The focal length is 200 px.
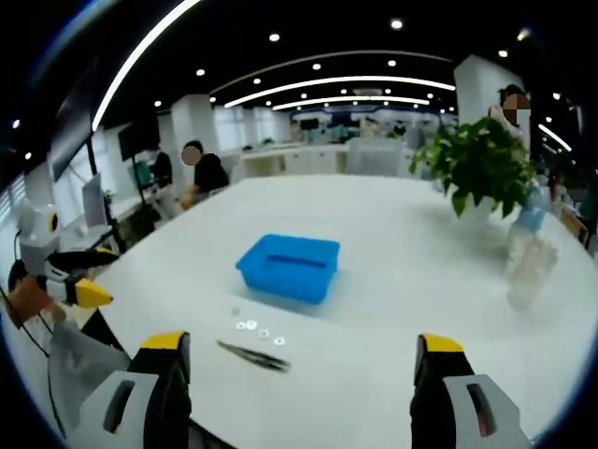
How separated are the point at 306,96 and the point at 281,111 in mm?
1012

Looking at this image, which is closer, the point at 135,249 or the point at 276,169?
the point at 135,249

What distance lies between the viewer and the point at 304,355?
238 mm

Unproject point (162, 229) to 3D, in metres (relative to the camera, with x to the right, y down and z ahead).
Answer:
(-0.603, -0.038, 0.701)

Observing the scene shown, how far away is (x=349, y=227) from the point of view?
1.744 feet

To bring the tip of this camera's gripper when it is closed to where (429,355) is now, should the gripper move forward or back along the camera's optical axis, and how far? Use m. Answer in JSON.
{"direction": "back", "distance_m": 0.061}

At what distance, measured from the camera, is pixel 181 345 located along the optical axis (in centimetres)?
7.7

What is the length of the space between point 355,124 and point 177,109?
3.999 metres

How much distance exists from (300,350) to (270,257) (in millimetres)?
235

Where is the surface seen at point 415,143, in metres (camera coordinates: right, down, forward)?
(1.643, -1.376, 2.300)

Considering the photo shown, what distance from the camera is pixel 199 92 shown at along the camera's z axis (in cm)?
249.1

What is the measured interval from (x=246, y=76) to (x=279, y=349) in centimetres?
403.8

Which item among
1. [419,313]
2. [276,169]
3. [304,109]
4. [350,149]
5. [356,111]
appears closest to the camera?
[419,313]

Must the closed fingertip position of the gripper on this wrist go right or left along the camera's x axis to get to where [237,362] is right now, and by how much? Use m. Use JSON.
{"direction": "left", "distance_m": 0.095}

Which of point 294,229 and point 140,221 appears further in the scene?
point 140,221

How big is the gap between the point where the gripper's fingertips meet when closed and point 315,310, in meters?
0.191

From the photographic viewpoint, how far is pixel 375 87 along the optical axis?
3.369 metres

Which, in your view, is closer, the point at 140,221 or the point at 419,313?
the point at 419,313

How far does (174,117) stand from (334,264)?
399.0 centimetres

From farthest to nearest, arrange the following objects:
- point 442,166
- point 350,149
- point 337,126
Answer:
point 337,126 > point 350,149 > point 442,166

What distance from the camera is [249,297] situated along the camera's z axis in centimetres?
34.5

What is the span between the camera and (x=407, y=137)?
7.721 feet

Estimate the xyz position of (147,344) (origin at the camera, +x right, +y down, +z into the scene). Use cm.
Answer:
(-7.9, 5.4, 6.7)

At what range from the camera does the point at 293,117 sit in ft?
16.819

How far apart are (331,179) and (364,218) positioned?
495mm

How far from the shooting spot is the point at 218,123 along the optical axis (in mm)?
3835

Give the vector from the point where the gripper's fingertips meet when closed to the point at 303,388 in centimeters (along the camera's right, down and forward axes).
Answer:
(-0.3, 12.5, 7.0)
